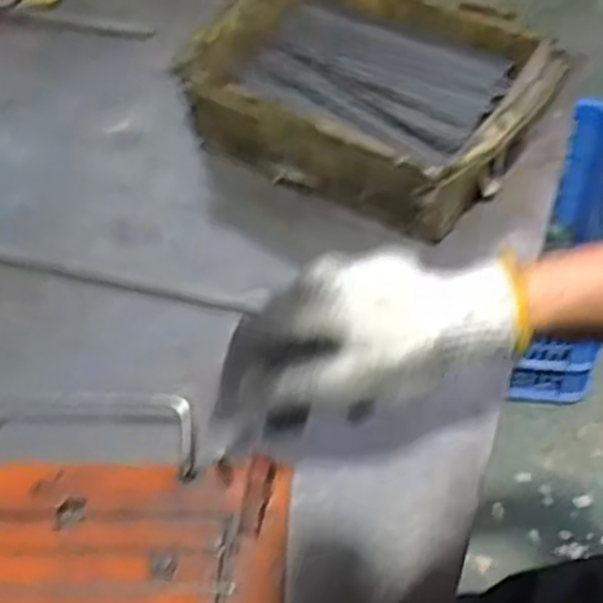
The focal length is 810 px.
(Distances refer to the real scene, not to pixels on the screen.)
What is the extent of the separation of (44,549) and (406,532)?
201 millimetres

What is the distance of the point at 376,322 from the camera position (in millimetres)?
366

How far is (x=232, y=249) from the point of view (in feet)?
1.923

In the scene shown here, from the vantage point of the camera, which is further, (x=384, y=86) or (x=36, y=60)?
(x=36, y=60)

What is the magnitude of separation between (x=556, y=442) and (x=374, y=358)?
951 millimetres

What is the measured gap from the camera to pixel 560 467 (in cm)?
120.2

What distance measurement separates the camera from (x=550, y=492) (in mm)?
1180

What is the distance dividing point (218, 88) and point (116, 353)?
20.1 cm

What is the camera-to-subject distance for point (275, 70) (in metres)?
0.658

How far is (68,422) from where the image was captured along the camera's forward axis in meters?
0.523

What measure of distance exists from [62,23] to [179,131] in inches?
10.36

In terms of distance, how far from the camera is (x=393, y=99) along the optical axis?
62.2 cm

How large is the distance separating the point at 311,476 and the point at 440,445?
3.20 inches

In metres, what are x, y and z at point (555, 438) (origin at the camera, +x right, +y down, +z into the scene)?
(0.398, 0.215, 1.223)

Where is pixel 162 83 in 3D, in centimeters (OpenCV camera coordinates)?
(-11.2, -17.9, 69.0)

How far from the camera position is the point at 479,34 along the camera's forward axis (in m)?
0.619

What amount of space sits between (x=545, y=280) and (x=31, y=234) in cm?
39.6

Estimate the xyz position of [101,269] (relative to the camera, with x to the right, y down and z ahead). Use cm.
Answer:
(-14.0, -2.2, 59.0)

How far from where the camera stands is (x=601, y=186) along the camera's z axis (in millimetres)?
1418

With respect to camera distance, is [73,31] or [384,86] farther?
[73,31]

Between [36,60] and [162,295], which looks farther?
[36,60]

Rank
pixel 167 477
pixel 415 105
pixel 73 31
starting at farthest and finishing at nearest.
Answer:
pixel 73 31, pixel 415 105, pixel 167 477

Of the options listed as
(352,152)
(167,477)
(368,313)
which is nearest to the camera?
(368,313)
